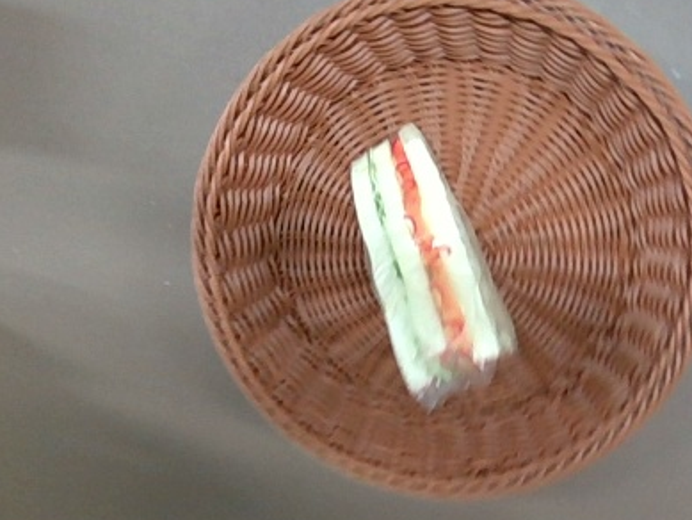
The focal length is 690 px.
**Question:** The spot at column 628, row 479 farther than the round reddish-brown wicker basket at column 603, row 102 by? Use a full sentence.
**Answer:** The front-to-back separation from the round reddish-brown wicker basket at column 603, row 102 back to the spot at column 628, row 479 is 6.9 centimeters.

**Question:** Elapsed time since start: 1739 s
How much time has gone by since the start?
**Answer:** 1739 seconds

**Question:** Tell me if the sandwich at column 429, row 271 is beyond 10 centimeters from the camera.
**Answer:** yes

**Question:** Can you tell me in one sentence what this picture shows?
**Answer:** A wrapped sandwich with red and green fillings lies in a round reddish-brown woven basket on a plain grey surface.

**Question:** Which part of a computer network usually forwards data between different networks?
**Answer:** A router

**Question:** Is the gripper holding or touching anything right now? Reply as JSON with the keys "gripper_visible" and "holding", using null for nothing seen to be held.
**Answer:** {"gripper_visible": false, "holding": null}

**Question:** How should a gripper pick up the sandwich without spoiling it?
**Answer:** Gently, without squeezing hard

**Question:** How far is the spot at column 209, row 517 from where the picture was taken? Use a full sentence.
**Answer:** The spot at column 209, row 517 lies at roughly 50.6 centimeters from the camera.

